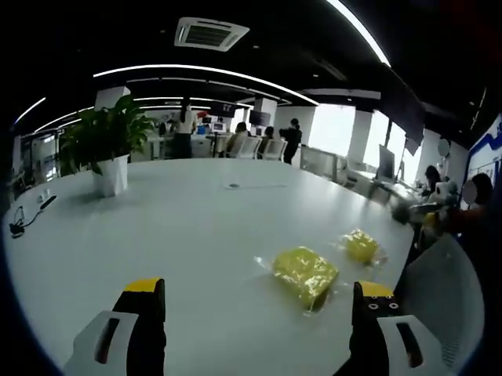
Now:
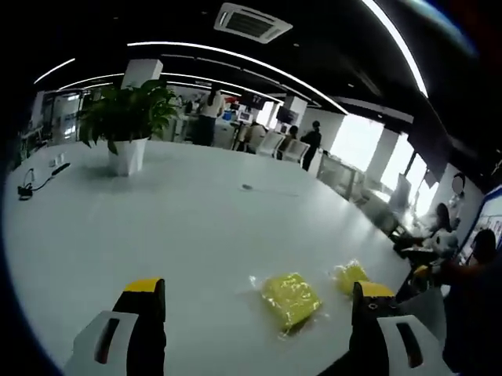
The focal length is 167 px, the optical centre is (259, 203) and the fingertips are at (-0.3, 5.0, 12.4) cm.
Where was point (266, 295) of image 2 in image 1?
[278, 273]
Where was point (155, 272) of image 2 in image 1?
[154, 275]
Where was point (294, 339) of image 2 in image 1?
[319, 313]
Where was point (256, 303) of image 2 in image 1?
[269, 285]
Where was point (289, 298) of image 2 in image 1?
[304, 272]
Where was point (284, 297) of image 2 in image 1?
[298, 271]
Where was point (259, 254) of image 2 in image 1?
[260, 239]
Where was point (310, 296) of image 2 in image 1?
[324, 266]
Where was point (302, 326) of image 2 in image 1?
[324, 300]
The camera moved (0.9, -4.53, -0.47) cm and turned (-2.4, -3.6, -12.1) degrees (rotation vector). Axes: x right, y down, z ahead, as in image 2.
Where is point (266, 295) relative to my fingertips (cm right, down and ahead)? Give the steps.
Same point in image 1: (278, 273)
Lens distortion: too large to triangulate
Depth by eye ≈ 23.2 cm
Right of the camera ≈ 1.0 cm
Down from the camera ≈ 14.4 cm
From the fingertips = (right, down, depth) - fingertips = (1.0, 14.4, 23.2) - (-0.3, 5.0, 12.4) = (1.3, 9.4, 10.8) cm
Between the fingers? no
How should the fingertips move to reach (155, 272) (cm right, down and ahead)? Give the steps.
Same point in image 1: (154, 275)
Lens distortion: too large to triangulate
Depth by eye ≈ 21.9 cm
Right of the camera ≈ -17.2 cm
Down from the camera ≈ 11.3 cm
From the fingertips = (right, down, depth) - fingertips = (-17.2, 11.3, 21.9) - (-0.3, 5.0, 12.4) = (-16.9, 6.3, 9.5) cm
Between the fingers? no
